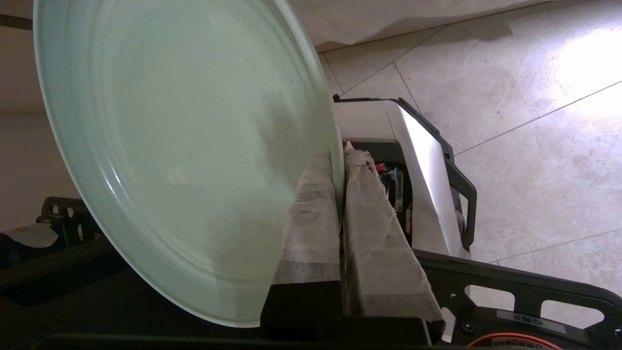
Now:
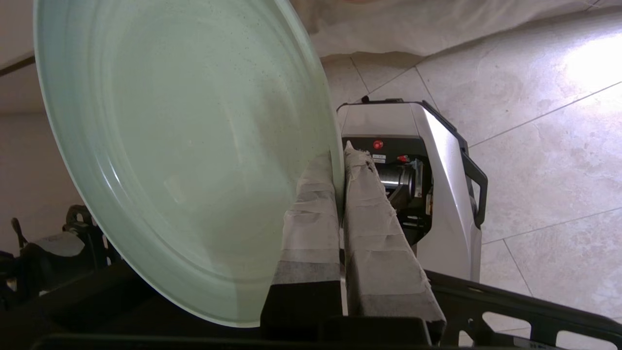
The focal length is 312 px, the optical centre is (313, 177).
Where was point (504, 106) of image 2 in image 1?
[495, 106]
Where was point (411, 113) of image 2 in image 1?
[386, 112]
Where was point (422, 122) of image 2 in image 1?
[398, 124]
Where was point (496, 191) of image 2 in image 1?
[488, 205]
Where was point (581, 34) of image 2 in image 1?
[582, 22]
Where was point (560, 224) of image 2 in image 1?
[562, 244]
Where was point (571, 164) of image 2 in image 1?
[573, 173]
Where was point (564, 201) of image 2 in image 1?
[567, 217]
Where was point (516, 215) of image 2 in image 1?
[511, 233]
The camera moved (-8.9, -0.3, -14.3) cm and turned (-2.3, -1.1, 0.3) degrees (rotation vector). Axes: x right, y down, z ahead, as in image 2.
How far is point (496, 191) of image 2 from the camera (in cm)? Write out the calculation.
Match in image 1: (488, 205)
Lens distortion: small
Corrected for the turn = (488, 205) rotated by (2.3, 1.1, -0.3) degrees = (496, 192)
Parallax in y = 192 - 191 = 1 px, too small to triangulate
Depth ~ 101.1 cm
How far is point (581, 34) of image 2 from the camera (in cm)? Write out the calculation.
Match in image 1: (582, 22)
Lens distortion: small
Corrected for the turn = (582, 22) rotated by (2.3, 1.1, -0.3) degrees = (598, 2)
Parallax in y = 2 - 34 = -32 px
Pixels from centre = 2 - 177 = -175 px
Depth = (focal length * move down - pixels from centre * move ahead) / parallax = (312 * (-0.3) - (-175) * (-14.3)) / (-32) = (-93.6 - 2502.5) / (-32) = -2596.1 / (-32) = 81.1 cm
